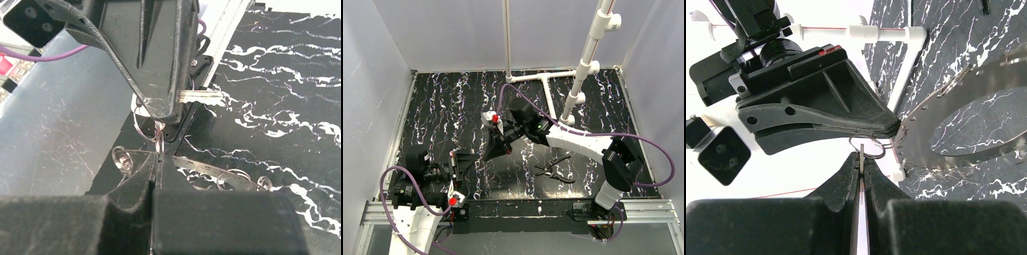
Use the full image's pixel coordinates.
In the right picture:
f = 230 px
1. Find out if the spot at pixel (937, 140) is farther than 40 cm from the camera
yes
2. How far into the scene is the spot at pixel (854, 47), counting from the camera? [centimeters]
~101.9 cm
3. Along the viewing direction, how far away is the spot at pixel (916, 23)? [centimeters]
~52.7 cm
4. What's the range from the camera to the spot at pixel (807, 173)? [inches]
~30.8 in
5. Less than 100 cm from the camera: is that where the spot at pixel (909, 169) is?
yes
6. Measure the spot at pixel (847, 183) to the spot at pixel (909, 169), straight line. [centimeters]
~60.4 cm
